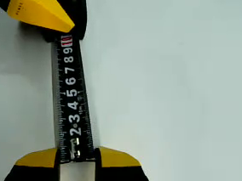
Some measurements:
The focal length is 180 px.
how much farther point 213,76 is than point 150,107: 2.5 cm
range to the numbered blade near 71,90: 12.1 cm
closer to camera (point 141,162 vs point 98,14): point 141,162
